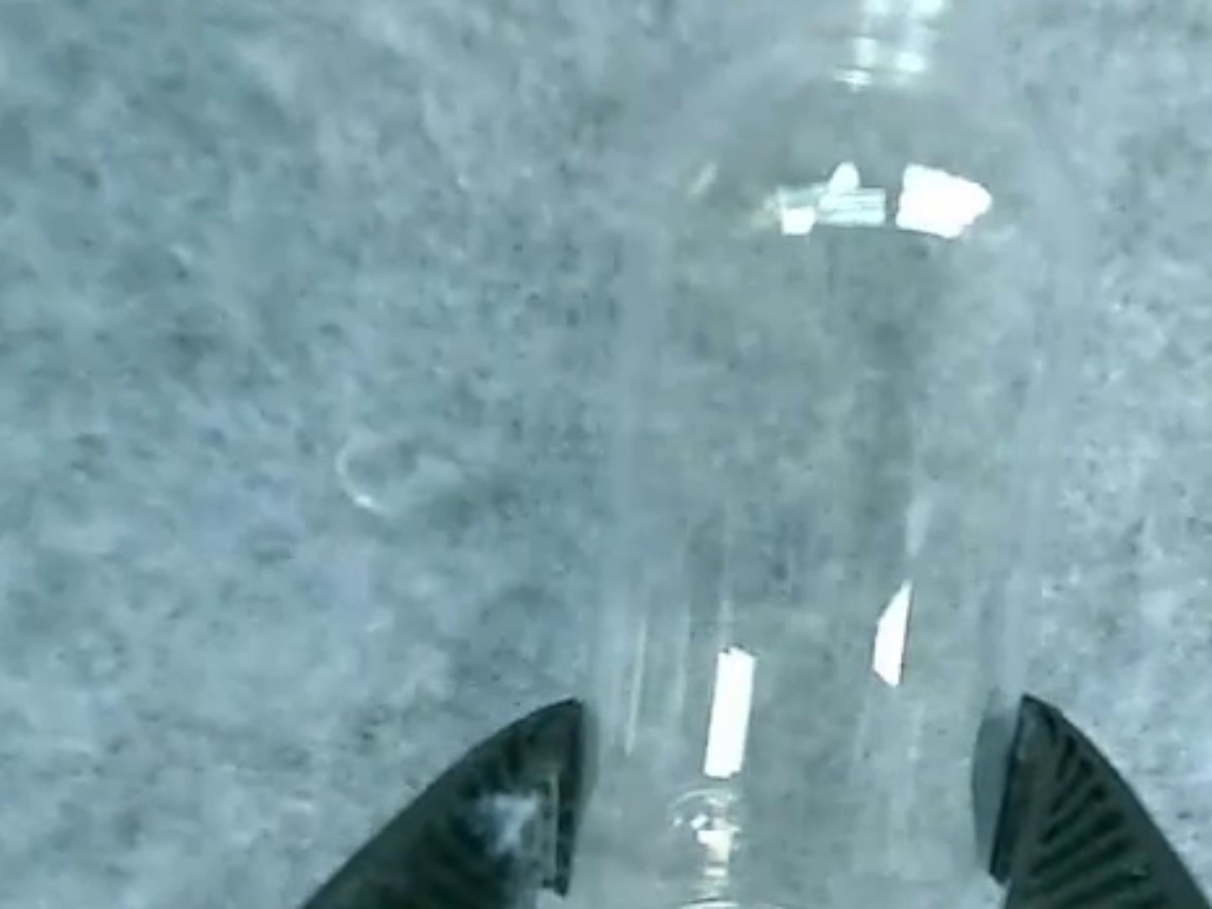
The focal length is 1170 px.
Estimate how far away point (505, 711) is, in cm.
13.1
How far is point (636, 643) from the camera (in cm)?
12.8
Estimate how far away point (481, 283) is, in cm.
11.9
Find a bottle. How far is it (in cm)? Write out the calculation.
Position in the image: (850, 296)
Edges: (615, 488), (1035, 544)
Size in pixels = sqrt((1035 - 615)^2 + (544 - 488)^2) = 424 px
True size ≈ 4.7 cm
Distance = focal length * true size / size in pixels = 1170 * 4.7 / 424 = 13.0 cm
